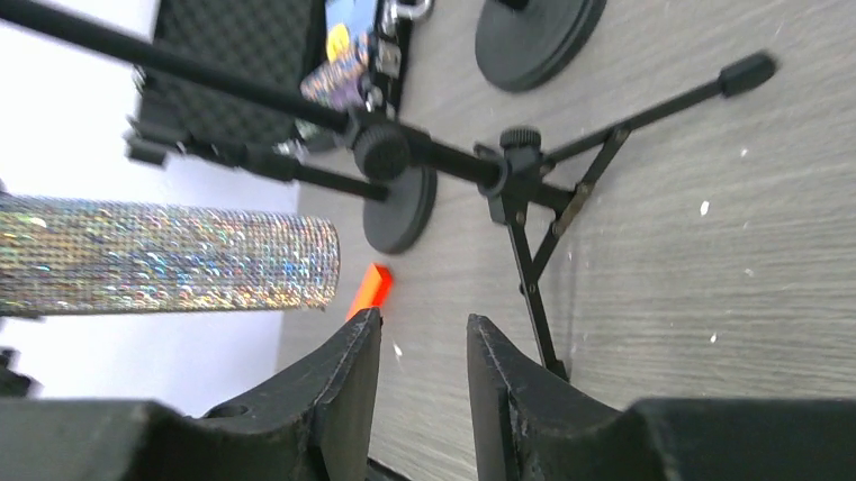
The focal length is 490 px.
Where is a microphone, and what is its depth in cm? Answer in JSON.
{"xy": [64, 255], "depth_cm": 14.9}
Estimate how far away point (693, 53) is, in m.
0.246
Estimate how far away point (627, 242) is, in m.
0.261
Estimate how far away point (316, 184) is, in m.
0.410
